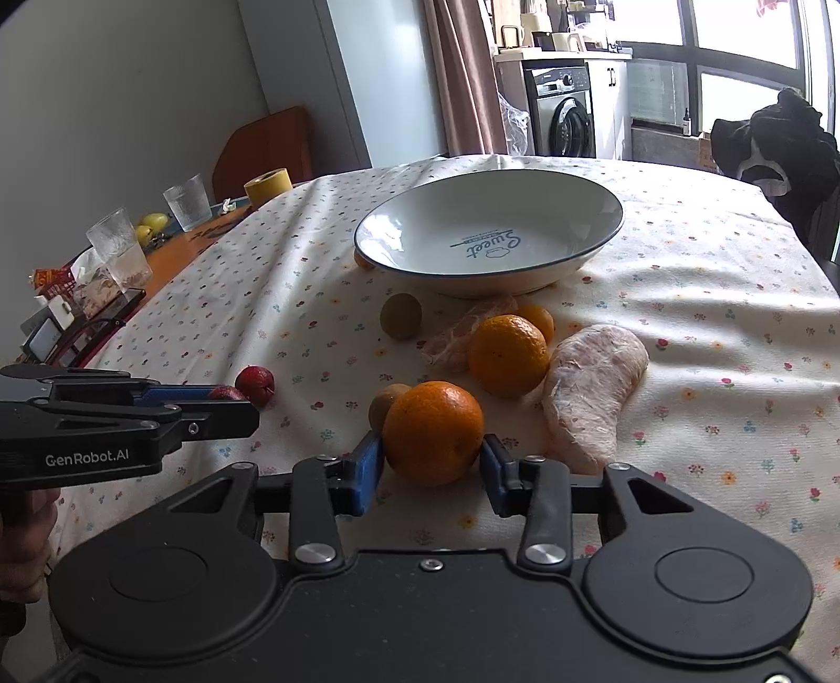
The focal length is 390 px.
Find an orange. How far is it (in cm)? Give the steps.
Pixel: (433, 432)
Opposite edges: (416, 483), (448, 382)
Apparent span = sqrt((448 - 416)^2 + (483 - 382)^2) = 106 px
True span ≈ 3.8 cm
Distance from the camera = focal length * true span / apparent span = 390 * 3.8 / 106 = 14.0 cm
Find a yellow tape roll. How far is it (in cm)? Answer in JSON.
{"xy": [272, 183], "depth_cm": 58.0}
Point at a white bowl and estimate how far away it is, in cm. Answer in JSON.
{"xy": [512, 231], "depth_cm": 32.2}
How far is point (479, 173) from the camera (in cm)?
36.3
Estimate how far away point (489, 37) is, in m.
1.047
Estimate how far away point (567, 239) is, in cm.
28.8
